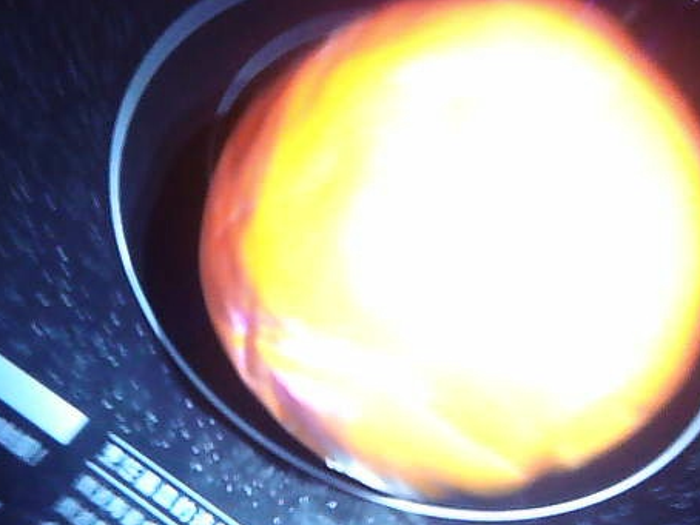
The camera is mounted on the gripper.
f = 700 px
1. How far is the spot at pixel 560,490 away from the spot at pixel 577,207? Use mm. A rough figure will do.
Roughly 79 millimetres.
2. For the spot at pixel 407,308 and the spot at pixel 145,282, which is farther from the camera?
The spot at pixel 145,282.
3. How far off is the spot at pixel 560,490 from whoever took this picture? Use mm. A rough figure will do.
Roughly 147 millimetres.
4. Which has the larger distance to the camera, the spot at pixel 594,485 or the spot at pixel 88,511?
The spot at pixel 594,485.
